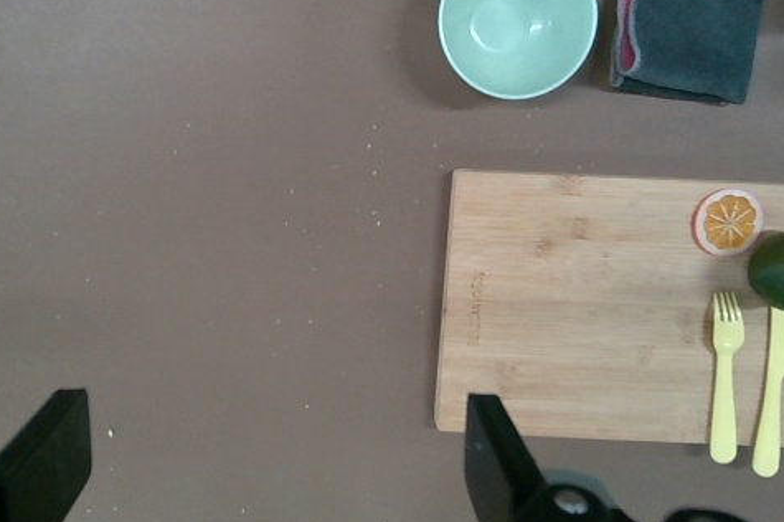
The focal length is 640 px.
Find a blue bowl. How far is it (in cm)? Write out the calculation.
Pixel: (517, 7)
Opposite edges: (438, 18), (596, 18)
Apparent span = 596 − 438 = 158 px
True span ≈ 11.9 cm
Distance = focal length × true span / apparent span = 640 × 11.9 / 158 = 48.2 cm
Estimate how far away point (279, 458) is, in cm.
60.1
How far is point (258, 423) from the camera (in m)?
0.60
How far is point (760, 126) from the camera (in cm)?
54.2
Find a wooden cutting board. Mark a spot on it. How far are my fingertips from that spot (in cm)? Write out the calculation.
Where the fingertips would meet: pixel (284, 408), depth ≈ 16.4 cm
Wooden cutting board: pixel (576, 296), depth ≈ 55.6 cm
Ahead = object depth − fingertip depth = 55.6 − 16.4 = 39.2 cm
Right of the fingertips ≈ 23.0 cm
Down from the fingertips ≈ 4.5 cm
Total distance = √(ahead² + right² + down²) = √(39.2² + 23.0² + 4.5²) = 45.7 cm
